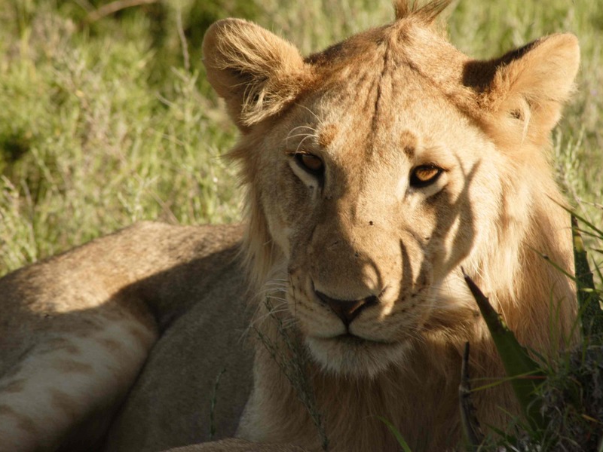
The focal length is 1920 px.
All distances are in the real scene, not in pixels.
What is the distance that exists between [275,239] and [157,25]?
34.0ft

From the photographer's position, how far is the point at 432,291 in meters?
5.72

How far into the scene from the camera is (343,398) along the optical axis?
6.30 meters

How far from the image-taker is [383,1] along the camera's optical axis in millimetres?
14262

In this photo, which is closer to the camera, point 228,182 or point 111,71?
point 228,182

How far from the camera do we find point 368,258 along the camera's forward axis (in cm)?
533

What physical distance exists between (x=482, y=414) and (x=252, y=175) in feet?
4.66

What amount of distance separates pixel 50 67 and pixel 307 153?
6.62 metres

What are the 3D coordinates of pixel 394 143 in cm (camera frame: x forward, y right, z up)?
(575, 28, 25)

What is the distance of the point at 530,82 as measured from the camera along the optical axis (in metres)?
6.05

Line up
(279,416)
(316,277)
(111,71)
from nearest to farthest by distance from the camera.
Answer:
(316,277) → (279,416) → (111,71)

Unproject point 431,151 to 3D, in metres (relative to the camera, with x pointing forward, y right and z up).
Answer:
(5.79, 0.39, 0.22)

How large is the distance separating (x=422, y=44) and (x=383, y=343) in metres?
1.29

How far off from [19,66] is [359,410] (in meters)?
8.66

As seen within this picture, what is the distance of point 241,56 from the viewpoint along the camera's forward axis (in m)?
6.75

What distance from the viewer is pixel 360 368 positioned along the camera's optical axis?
5.48 meters

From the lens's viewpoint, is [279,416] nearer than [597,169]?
Yes

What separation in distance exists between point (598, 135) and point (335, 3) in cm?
343

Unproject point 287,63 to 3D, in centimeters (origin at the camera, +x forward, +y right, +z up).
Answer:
(644, -5, 54)

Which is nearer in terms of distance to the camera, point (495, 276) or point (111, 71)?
point (495, 276)

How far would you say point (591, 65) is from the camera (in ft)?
40.5

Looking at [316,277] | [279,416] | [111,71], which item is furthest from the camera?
[111,71]

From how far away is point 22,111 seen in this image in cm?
1275
